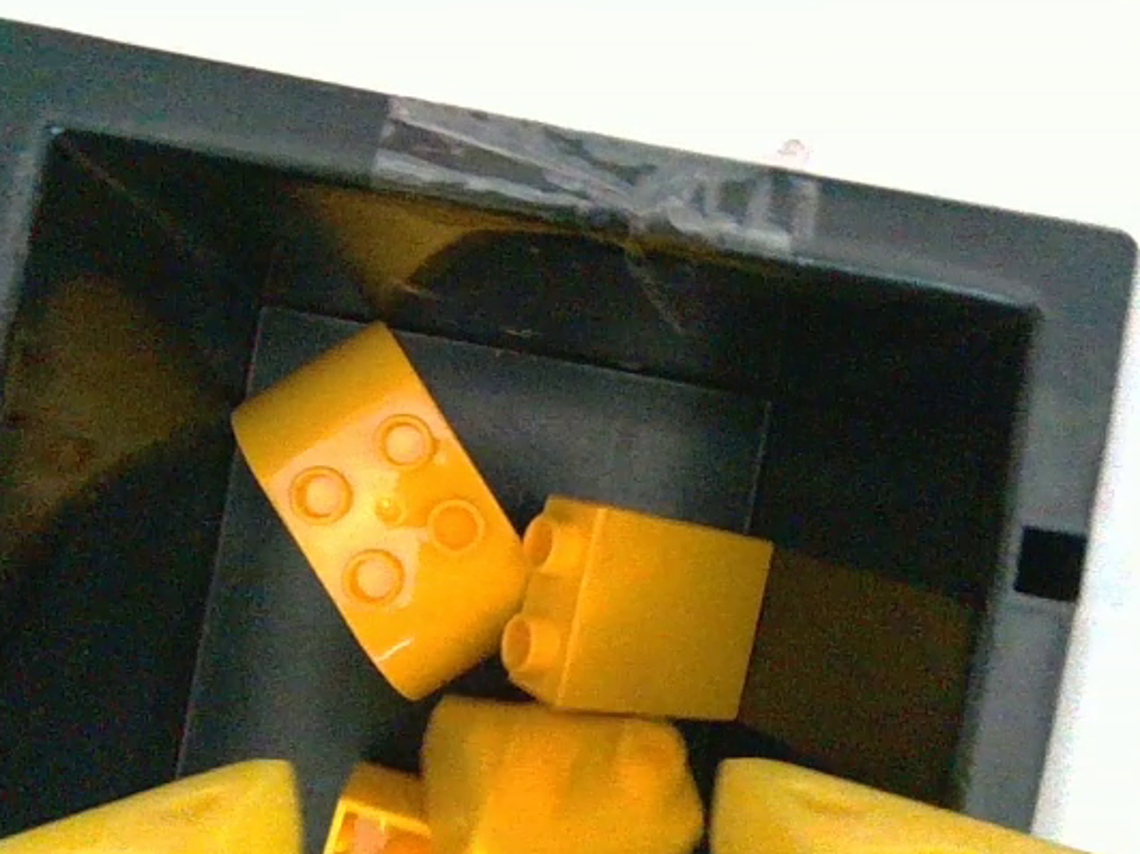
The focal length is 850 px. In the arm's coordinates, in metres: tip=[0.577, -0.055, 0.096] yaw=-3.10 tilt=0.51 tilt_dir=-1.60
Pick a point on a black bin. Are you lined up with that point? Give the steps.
Black bin: pixel (20, 226)
Going straight down, the gripper lands at: (498, 737)
Gap right in the picture ≈ -0.048 m
Gap up in the picture ≈ 0.061 m
Picture right, in the arm's axes = (cos(yaw), sin(yaw)) = (cos(-3.10), sin(-3.10)) = (-0.999, -0.042)
Picture up, in the arm's axes = (-sin(yaw), cos(yaw)) = (0.042, -0.999)
Move = gap right * picture right + gap up * picture up = -0.048 * (-0.999, -0.042) + 0.061 * (0.042, -0.999) = (0.051, -0.059) m
New position = tip + move = (0.577, -0.055) + (0.051, -0.059) = (0.628, -0.114) m
Length of the move = sqrt(0.051^2 + (-0.059)^2) = 0.078 m
Lined up (within 0.02 m)? 0.078 >= 0.02, so no
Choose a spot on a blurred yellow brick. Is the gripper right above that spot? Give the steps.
Blurred yellow brick: pixel (557, 803)
Going straight down, the gripper lands at: (498, 737)
Gap right in the picture ≈ 0.008 m
Gap up in the picture ≈ -0.007 m
Picture right, in the arm's axes = (cos(yaw), sin(yaw)) = (cos(-3.10), sin(-3.10)) = (-0.999, -0.042)
Picture up, in the arm's axes = (-sin(yaw), cos(yaw)) = (0.042, -0.999)
Move = gap right * picture right + gap up * picture up = 0.008 * (-0.999, -0.042) + (-0.007) * (0.042, -0.999) = (-0.008, 0.007) m
New position = tip + move = (0.577, -0.055) + (-0.008, 0.007) = (0.569, -0.048) m
Length of the move = sqrt((-0.008)^2 + 0.007^2) = 0.011 m
Lined up (within 0.02 m)? 0.011 < 0.02, so yes
